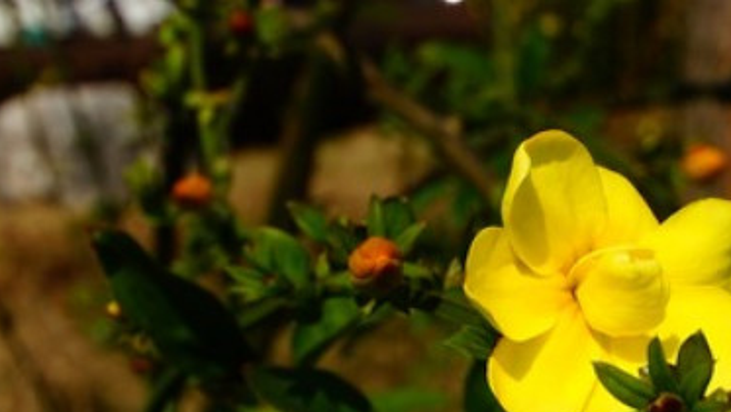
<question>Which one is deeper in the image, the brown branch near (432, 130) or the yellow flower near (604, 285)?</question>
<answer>brown branch</answer>
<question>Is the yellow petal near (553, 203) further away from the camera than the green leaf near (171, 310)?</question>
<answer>no</answer>
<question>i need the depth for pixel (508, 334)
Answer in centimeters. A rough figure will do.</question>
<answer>28</answer>
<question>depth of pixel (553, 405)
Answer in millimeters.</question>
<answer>281</answer>
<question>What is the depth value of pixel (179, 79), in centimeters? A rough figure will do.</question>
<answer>39</answer>
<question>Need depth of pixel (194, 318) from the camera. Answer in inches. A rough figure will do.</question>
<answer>13</answer>
